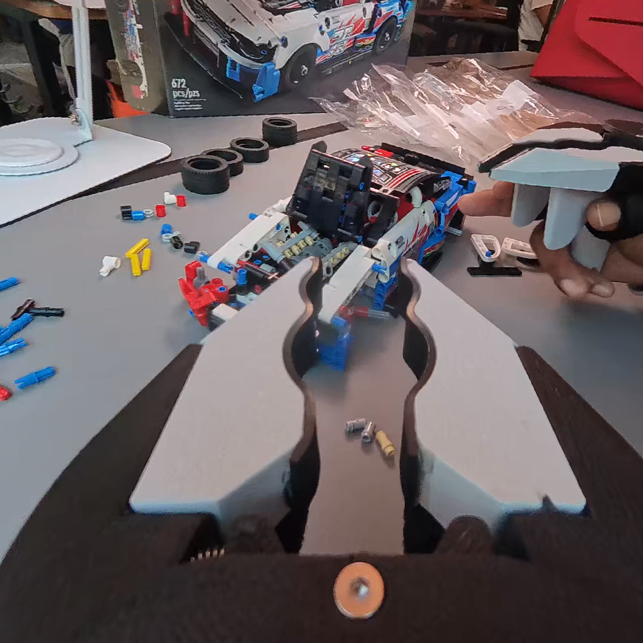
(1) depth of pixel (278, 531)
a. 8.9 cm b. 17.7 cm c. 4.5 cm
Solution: b
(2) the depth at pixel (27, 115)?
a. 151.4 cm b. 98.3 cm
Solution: a
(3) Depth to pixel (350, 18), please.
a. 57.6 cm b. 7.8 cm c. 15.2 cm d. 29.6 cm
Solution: a
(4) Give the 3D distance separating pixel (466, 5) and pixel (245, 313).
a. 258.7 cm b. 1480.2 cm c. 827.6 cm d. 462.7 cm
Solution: d
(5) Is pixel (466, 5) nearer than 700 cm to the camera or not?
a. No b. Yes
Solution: b
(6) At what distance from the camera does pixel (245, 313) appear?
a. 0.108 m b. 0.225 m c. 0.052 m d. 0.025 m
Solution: a
